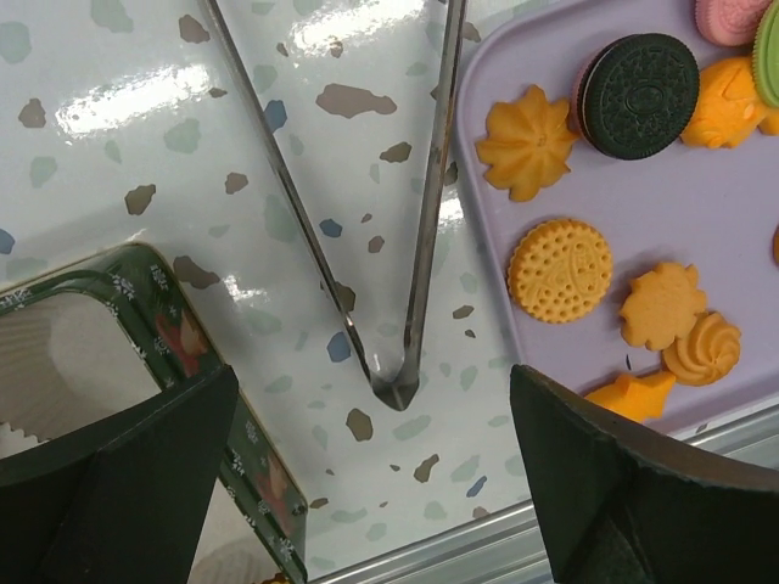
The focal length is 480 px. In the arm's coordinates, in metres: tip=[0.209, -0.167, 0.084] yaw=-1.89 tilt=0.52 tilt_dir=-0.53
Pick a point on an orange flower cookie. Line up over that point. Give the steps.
Orange flower cookie: at (526, 146)
Where the gripper would land: (358, 298)
Gap right in the picture: about 0.068 m
Gap up in the picture: about 0.067 m
Picture right, in the arm's axes = (cos(yaw), sin(yaw)) = (cos(-1.89), sin(-1.89)) = (-0.314, -0.949)
Picture up, in the arm's axes = (-sin(yaw), cos(yaw)) = (0.949, -0.314)
Move = gap right * picture right + gap up * picture up = 0.068 * (-0.314, -0.949) + 0.067 * (0.949, -0.314) = (0.042, -0.086) m
Target = tip + move = (0.209, -0.167) + (0.042, -0.086) = (0.251, -0.253) m
Distance to move = sqrt(0.042^2 + (-0.086)^2) = 0.096 m
Lined up to begin with (within 0.02 m)? 0.096 >= 0.02, so no
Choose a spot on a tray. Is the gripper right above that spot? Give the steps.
Tray: at (701, 207)
Where the gripper would land: (358, 298)
Gap right in the picture: about 0.162 m
Gap up in the picture: about 0.040 m
Picture right, in the arm's axes = (cos(yaw), sin(yaw)) = (cos(-1.89), sin(-1.89)) = (-0.314, -0.949)
Picture up, in the arm's axes = (-sin(yaw), cos(yaw)) = (0.949, -0.314)
Move = gap right * picture right + gap up * picture up = 0.162 * (-0.314, -0.949) + 0.040 * (0.949, -0.314) = (-0.013, -0.166) m
Target = tip + move = (0.209, -0.167) + (-0.013, -0.166) = (0.196, -0.333) m
Distance to move = sqrt((-0.013)^2 + (-0.166)^2) = 0.167 m
Lined up (within 0.02 m)? 0.167 >= 0.02, so no
